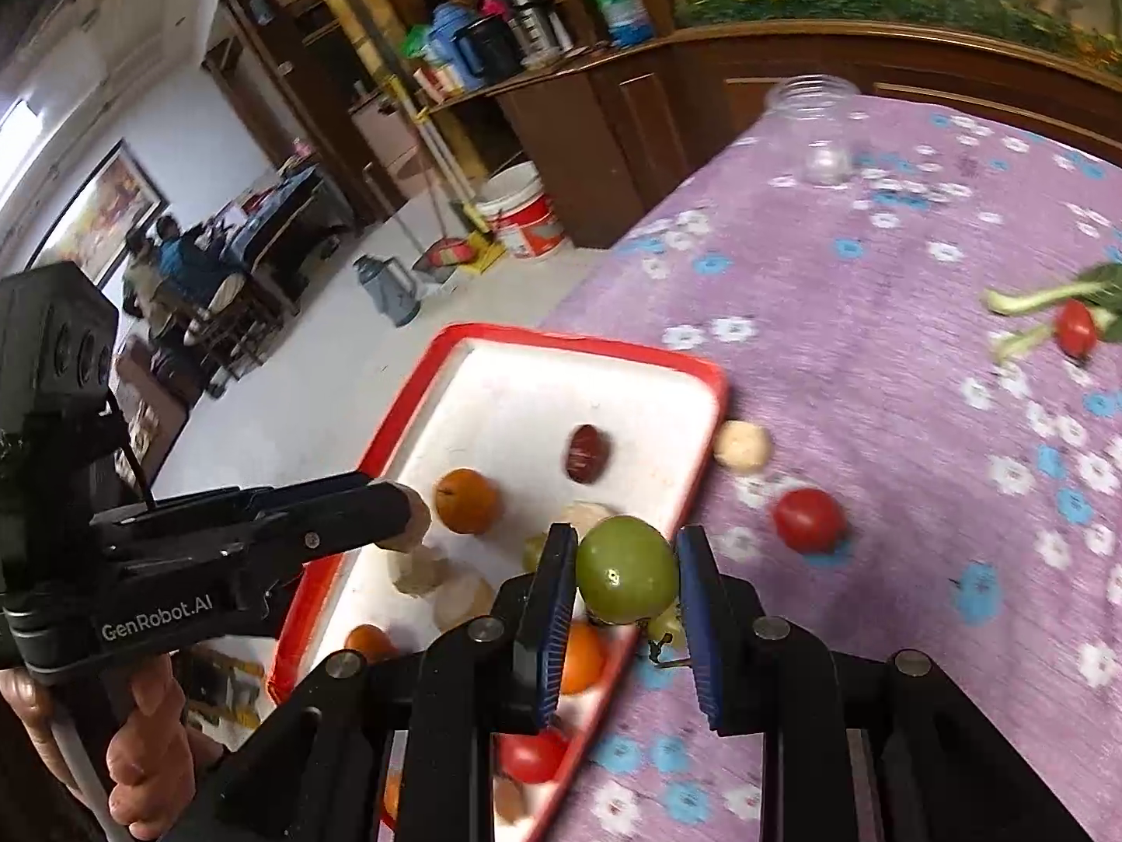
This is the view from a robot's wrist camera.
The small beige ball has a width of 30 mm.
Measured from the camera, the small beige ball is 231 mm away.
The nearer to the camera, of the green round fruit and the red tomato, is the green round fruit.
